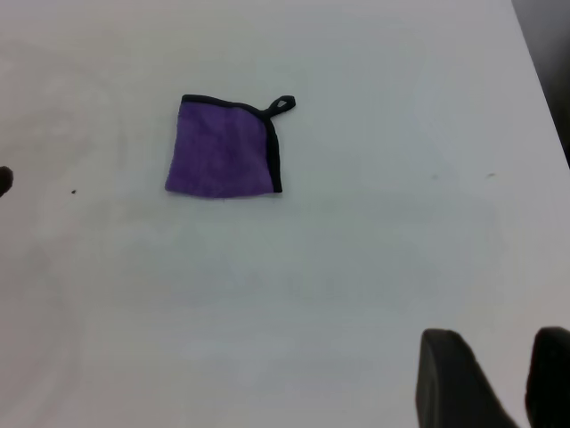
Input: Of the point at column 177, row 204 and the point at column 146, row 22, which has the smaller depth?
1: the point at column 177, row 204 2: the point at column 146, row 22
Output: 1
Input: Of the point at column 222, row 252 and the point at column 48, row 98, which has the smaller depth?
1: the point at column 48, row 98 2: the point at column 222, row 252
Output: 2
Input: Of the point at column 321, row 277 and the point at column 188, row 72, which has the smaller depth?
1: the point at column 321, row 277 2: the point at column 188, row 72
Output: 1
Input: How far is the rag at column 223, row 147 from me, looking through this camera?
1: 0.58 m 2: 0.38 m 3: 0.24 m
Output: 1
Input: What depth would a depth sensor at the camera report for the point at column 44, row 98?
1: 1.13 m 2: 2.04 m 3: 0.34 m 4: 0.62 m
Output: 4
